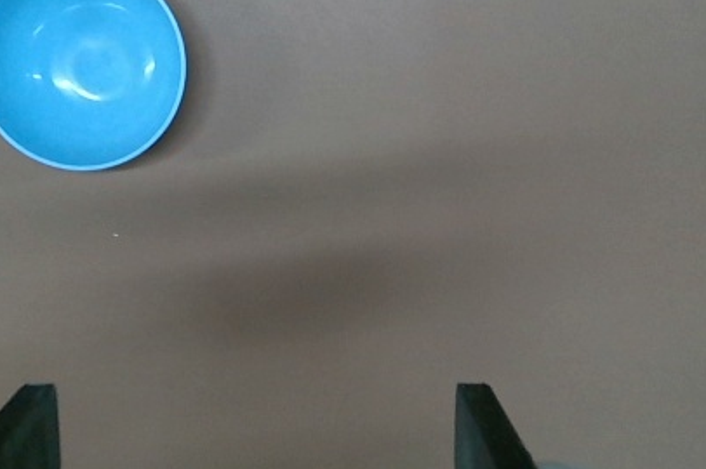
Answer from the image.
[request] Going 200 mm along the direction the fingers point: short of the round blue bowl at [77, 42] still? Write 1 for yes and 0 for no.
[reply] 1
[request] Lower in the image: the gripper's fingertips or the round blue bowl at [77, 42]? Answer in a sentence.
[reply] The gripper's fingertips are lower in the image.
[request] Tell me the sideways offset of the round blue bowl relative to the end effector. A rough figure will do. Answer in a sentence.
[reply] To line the gripper up with the round blue bowl, it needs to move 142 mm to the left.
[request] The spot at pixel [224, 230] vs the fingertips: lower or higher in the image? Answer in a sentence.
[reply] In the image, the spot at pixel [224, 230] appears higher than the fingertips.
